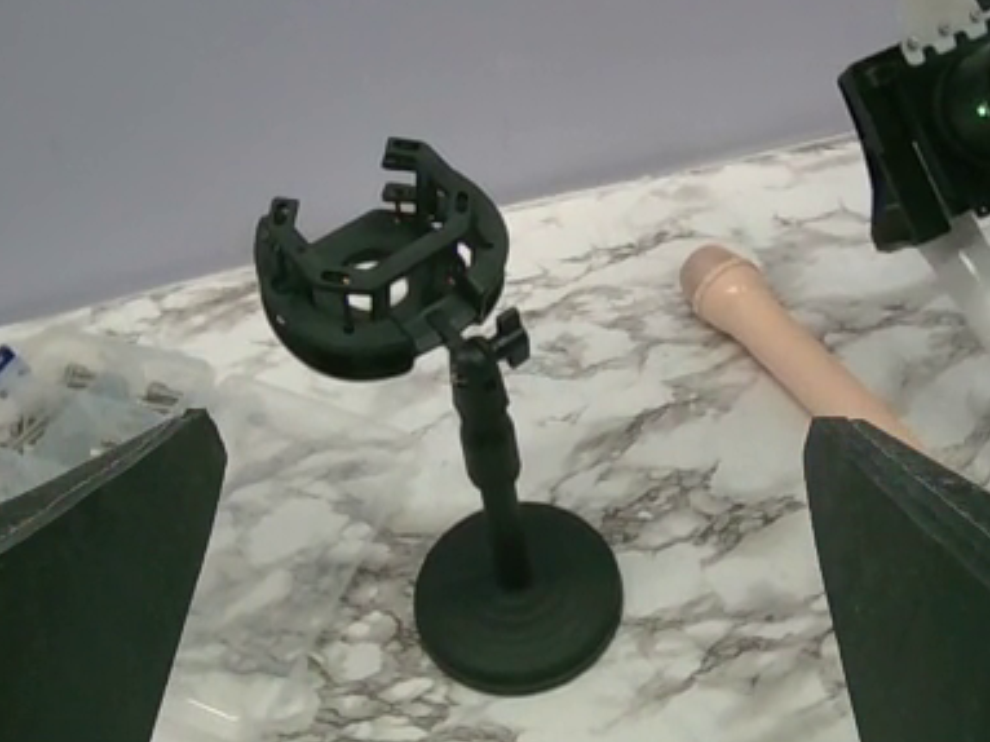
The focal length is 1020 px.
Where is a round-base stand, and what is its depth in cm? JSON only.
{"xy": [507, 642], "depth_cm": 50.1}
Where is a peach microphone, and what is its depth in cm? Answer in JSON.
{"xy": [725, 285], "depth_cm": 64.6}
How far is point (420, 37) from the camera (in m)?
0.691
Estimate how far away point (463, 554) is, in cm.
53.8
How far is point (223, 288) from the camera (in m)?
0.745
